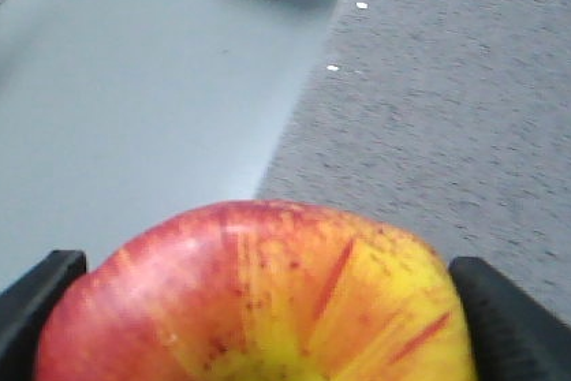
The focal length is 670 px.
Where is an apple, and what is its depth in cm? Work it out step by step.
Position in the image: (258, 340)
Edge pixels: (40, 342), (469, 342)
Span in the image = 469 − 40 = 429 px
True span ≈ 5.9 cm
Distance from the camera = focal length × true span / span in the image = 670 × 5.9 / 429 = 9.2 cm
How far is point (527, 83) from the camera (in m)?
0.555
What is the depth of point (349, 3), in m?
0.621
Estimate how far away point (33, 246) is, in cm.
143.8
